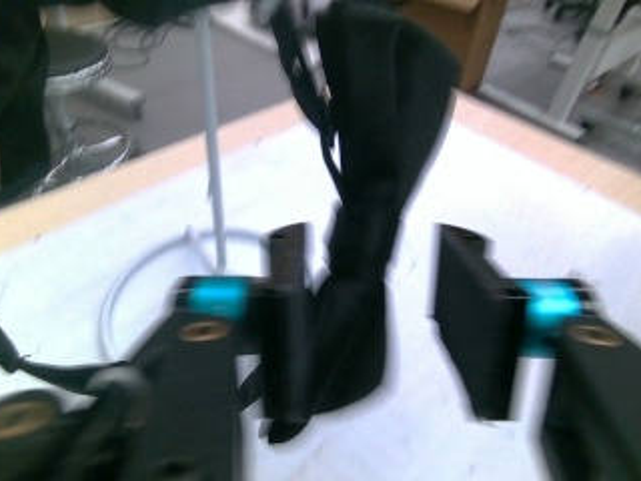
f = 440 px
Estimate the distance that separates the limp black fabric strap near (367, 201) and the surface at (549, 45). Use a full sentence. The actual distance between the limp black fabric strap near (367, 201) and the surface at (549, 45) is close to 318.9 cm.
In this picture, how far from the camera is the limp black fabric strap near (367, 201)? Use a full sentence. The range from the camera to the limp black fabric strap near (367, 201) is 9.5 cm.
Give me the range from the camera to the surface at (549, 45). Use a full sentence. Relative to the camera, the surface at (549, 45) sits at a depth of 267.4 cm.
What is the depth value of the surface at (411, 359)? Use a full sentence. The surface at (411, 359) lies at roughly 26.5 cm from the camera.
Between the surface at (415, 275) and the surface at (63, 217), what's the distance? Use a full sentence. The 3D distance between the surface at (415, 275) and the surface at (63, 217) comes to 28.7 cm.
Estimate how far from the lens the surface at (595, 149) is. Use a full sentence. In camera coordinates, the surface at (595, 149) has a depth of 177.3 cm.
